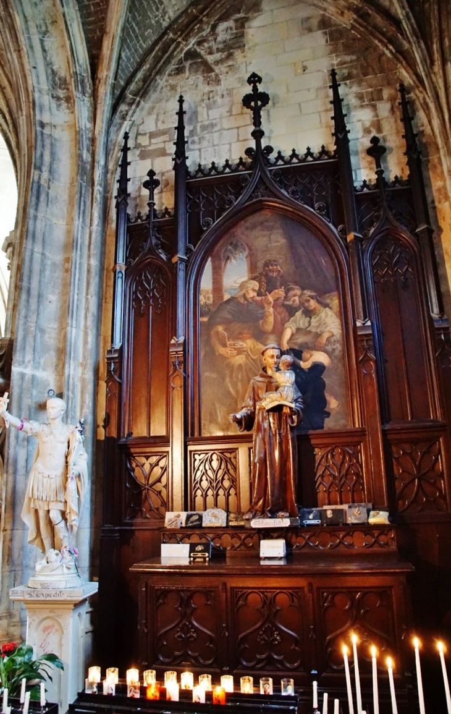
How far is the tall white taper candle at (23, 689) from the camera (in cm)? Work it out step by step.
Edges: (24, 677), (21, 704)
True size ≈ 12.7 cm
Size in the image = √((24 - 21)² + (704 - 677)²) = 27 px
Focal length ≈ 570 px
Distance = focal length × true size / size in the image = 570 × 12.7 / 27 = 268.1 cm
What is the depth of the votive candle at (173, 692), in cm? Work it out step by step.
Edges: (173, 680), (173, 701)
True size ≈ 11.0 cm
Size in the image = 701 - 680 = 21 px
Distance = focal length × true size / size in the image = 570 × 11.0 / 21 = 298.6 cm
